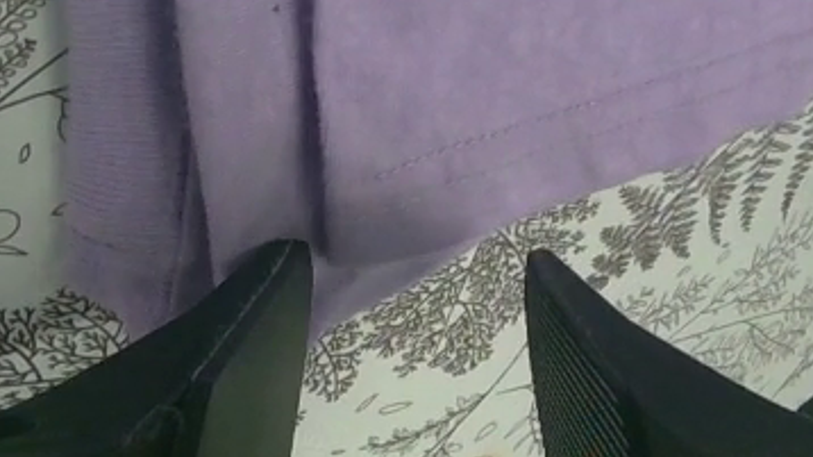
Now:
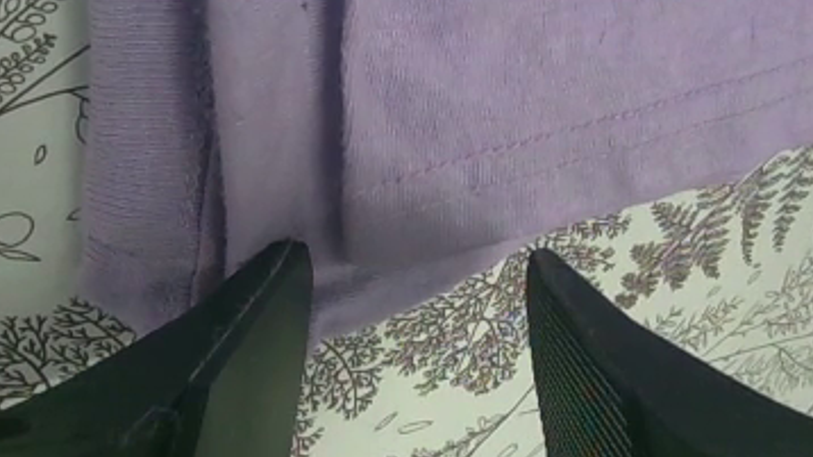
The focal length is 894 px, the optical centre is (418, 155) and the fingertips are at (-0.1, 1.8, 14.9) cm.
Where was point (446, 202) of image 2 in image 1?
[423, 197]
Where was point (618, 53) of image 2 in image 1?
[580, 45]
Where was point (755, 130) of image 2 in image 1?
[714, 116]
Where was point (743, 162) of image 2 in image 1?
[704, 146]
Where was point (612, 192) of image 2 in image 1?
[579, 179]
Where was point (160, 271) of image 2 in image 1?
[141, 263]
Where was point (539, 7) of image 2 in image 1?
[501, 4]
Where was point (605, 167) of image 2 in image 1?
[571, 155]
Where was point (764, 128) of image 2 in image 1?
[722, 113]
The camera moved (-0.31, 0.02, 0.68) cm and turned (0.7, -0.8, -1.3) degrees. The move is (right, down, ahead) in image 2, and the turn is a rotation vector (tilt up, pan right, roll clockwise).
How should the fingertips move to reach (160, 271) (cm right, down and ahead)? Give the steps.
In image 1: (141, 263)
Lens distortion: small
Without the rotation = (141, 263) rotated by (-0.7, 0.8, 1.3) degrees = (152, 267)
Shift in x = 152 - 160 = -8 px, too small to triangulate
Depth: about 13.4 cm
Right of the camera = (x - centre x) * depth / focal length = (160 - 418) * 13.4 / 894 = -3.9 cm
Down from the camera = (y - centre y) * depth / focal length = (271 - 155) * 13.4 / 894 = 1.7 cm
Offset = (right, down, depth) - fingertips = (-3.9, 1.7, 13.4) - (-0.1, 1.8, 14.9) = (-3.8, -0.1, -1.5) cm
Would closing now pinch that exact spot? maybe
